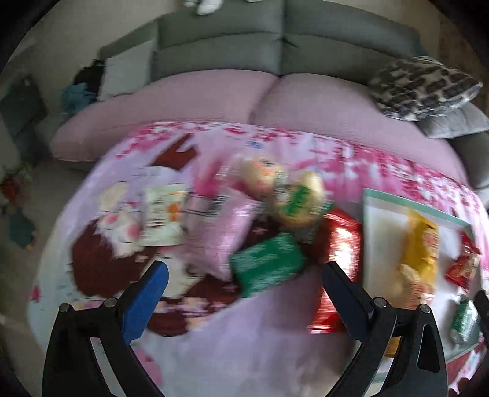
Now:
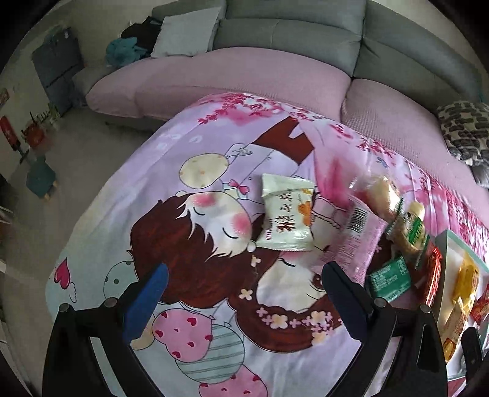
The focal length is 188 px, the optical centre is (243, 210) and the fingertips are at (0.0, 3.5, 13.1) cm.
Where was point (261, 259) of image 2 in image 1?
[148, 256]
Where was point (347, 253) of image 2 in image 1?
[199, 238]
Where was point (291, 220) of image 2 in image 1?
[161, 219]
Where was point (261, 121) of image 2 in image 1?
[161, 144]
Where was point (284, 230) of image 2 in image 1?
[157, 229]
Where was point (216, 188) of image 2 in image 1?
[117, 208]
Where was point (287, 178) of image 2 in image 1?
[163, 187]
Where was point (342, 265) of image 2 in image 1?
[195, 250]
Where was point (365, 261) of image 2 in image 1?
[220, 243]
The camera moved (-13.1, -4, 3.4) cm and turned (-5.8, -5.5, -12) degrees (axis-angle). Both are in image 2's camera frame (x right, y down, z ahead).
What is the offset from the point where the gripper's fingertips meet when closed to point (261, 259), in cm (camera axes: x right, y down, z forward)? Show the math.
In image 1: (148, 256)
Lens distortion: too large to triangulate
Depth by eye ≈ 19.4 cm
Right of the camera ≈ 1.9 cm
Down from the camera ≈ 5.3 cm
Offset = (right, down, depth) - fingertips = (1.9, 5.3, 19.4) - (0.0, 3.5, 13.1) = (1.9, 1.8, 6.3) cm
Would the fingertips close on that exact spot? no
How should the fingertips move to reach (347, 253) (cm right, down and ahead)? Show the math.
In image 1: (199, 238)
Lens distortion: too large to triangulate
Depth by eye ≈ 16.1 cm
Right of the camera ≈ 10.2 cm
Down from the camera ≈ 4.2 cm
Offset = (right, down, depth) - fingertips = (10.2, 4.2, 16.1) - (0.0, 3.5, 13.1) = (10.2, 0.7, 3.0) cm
Would the fingertips close on that exact spot? no
